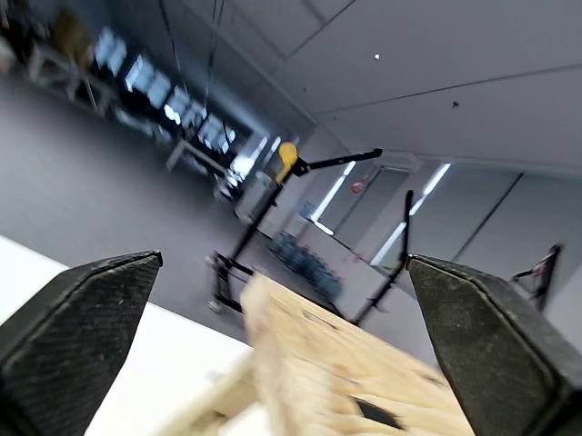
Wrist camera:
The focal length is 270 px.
which is deeper pixel (x=145, y=270) or pixel (x=88, y=353)
Format: JSON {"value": "pixel (x=145, y=270)"}
how far between pixel (x=88, y=353) and pixel (x=105, y=298)
Give it in m. Format: JSON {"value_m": 0.013}
What's the distance between pixel (x=489, y=315) and pixel (x=137, y=272), in m? Format: JSON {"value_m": 0.095}
Say how far pixel (x=464, y=388) is from pixel (x=438, y=292). Give it in m. Format: JSON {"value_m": 0.025}
